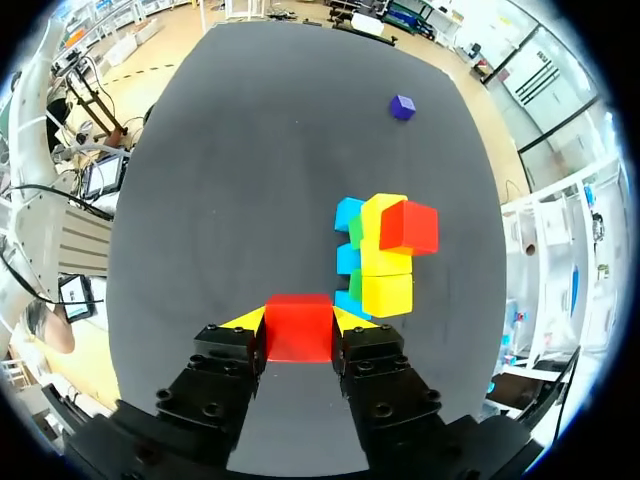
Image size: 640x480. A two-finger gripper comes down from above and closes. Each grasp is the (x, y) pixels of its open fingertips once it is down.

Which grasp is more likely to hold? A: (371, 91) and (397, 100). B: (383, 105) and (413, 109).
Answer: B

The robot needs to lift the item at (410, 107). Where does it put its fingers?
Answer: [[383, 109], [418, 117]]

